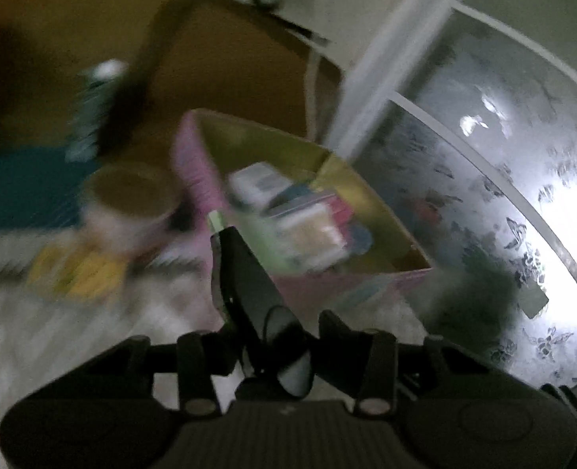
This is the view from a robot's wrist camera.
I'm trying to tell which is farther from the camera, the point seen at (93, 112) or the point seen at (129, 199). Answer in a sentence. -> Between the point seen at (93, 112) and the point seen at (129, 199), the object deeper in the scene is the point seen at (93, 112).
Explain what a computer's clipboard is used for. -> It temporarily stores copied or cut data so that it can be pasted elsewhere.
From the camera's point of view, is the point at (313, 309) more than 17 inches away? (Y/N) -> N
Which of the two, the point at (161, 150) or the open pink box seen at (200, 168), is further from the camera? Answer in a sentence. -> Of the point at (161, 150) and the open pink box seen at (200, 168), the one sitting further away is the point at (161, 150).
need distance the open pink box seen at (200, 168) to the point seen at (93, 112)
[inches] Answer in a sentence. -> Going straight from the open pink box seen at (200, 168) to the point seen at (93, 112) covers 6.8 inches.
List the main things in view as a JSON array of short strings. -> ["pink box", "small packages", "yellow packet", "tan cylindrical object", "teal flat object", "brown panel", "grey patterned panel", "black gripper"]
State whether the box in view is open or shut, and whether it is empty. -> Open, with items inside
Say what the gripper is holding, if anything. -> Nothing that can be clearly seen
